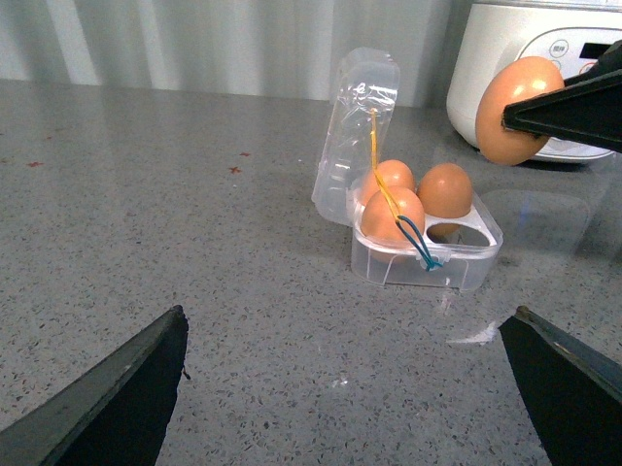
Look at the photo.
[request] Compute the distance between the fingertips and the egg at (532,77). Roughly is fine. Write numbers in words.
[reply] eighteen centimetres
